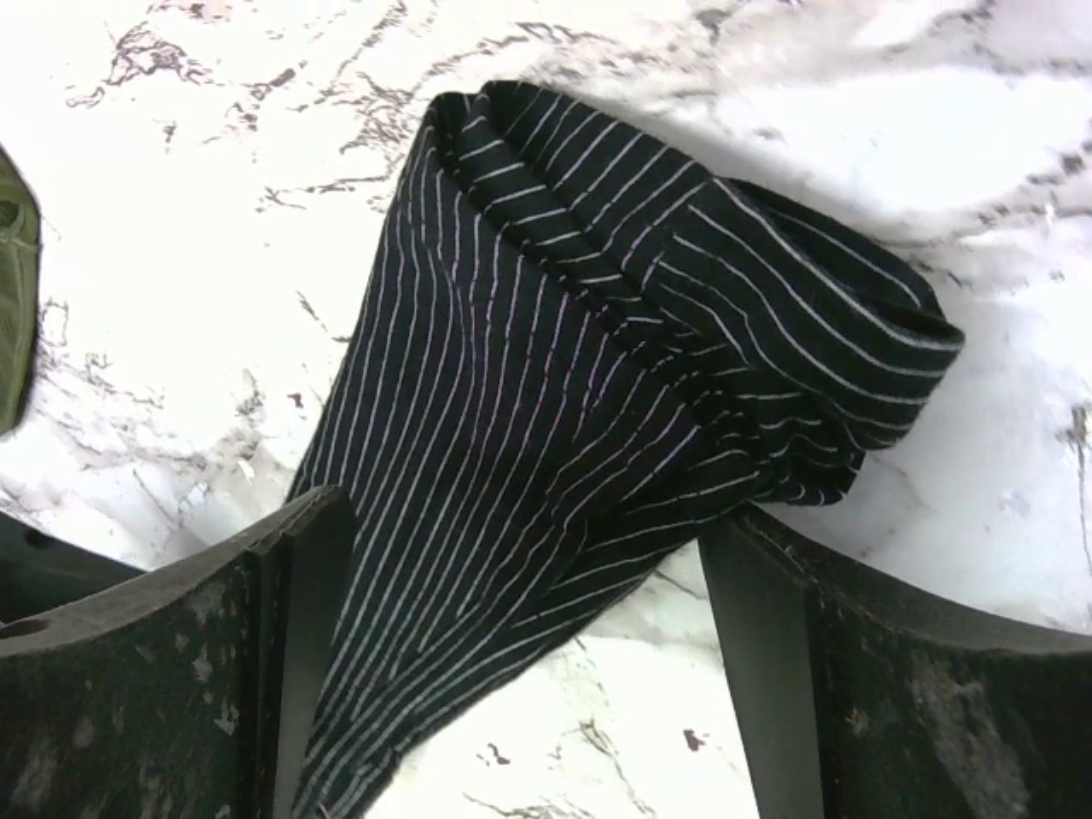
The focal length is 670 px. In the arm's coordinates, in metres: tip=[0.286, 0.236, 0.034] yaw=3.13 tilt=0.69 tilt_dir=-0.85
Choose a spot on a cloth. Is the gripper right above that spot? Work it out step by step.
Cloth: pixel (616, 345)
Going straight down, the gripper lands at: (549, 481)
Error right in the image ≈ 0.016 m
Error up in the image ≈ 0.035 m
Image right, in the arm's axes = (cos(yaw), sin(yaw)) = (cos(3.13), sin(3.13)) = (-1.000, 0.012)
Image up, in the arm's axes = (-sin(yaw), cos(yaw)) = (-0.012, -1.000)
Move = error right × image right + error up × image up = 0.016 × (-1.000, 0.012) + 0.035 × (-0.012, -1.000) = (-0.016, -0.035) m
Target = tip + move = (0.286, 0.236) + (-0.016, -0.035) = (0.270, 0.201) m
Distance to move = √((-0.016)² + (-0.035)²) = 0.038 m
Lined up (within 0.02 m)? 0.038 ≥ 0.02, so no
